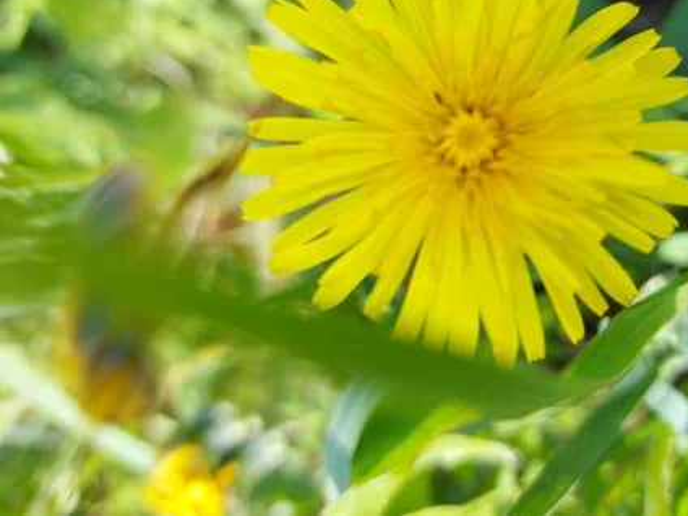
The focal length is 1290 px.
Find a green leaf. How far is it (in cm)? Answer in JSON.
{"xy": [292, 330], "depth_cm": 7.8}
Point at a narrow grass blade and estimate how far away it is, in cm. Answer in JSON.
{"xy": [348, 434], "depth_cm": 12.2}
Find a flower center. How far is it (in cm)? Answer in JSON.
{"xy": [469, 140], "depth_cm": 12.0}
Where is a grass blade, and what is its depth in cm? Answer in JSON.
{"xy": [633, 331], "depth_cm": 11.7}
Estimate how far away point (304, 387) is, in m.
0.159
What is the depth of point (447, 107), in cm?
12.0
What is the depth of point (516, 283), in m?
0.117
